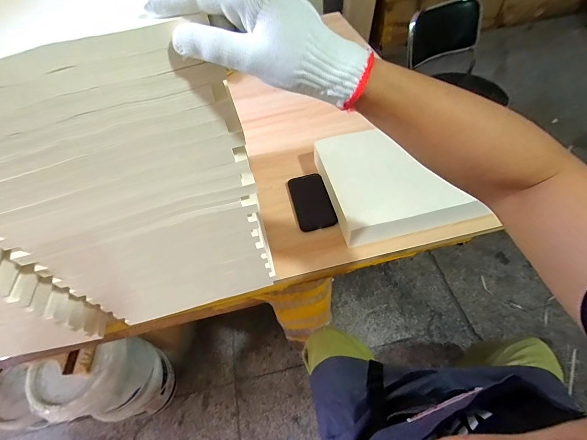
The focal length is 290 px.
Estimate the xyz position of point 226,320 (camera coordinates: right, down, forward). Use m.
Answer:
(-0.299, 0.450, 1.314)

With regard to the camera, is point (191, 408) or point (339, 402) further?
point (191, 408)

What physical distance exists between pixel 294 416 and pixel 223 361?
35.8 centimetres

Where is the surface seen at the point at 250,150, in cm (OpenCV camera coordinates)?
(-14.3, -23.3, 98.1)

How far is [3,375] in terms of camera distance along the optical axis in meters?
1.011

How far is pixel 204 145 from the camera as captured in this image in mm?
299

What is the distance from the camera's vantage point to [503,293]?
1.343 m

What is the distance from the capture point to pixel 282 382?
3.848ft

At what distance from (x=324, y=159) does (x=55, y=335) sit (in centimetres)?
56.3

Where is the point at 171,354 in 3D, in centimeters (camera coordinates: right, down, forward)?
(-51.4, 56.9, 123.5)

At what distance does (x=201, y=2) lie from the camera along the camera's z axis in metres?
0.206

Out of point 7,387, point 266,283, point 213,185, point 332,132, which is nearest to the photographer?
point 213,185

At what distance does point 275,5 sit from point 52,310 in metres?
0.492

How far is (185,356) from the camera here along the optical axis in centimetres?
124.3

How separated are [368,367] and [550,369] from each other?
395 millimetres

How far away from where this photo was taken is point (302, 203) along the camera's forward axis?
64.3 cm

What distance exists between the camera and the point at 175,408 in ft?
3.783

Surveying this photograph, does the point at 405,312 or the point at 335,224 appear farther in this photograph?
the point at 405,312

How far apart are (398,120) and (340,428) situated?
1.957ft

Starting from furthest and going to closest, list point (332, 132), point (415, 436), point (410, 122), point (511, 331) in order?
point (511, 331) > point (332, 132) > point (415, 436) > point (410, 122)

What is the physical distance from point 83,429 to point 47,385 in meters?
0.476

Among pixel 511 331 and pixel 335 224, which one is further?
pixel 511 331

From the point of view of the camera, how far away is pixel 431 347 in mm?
1202
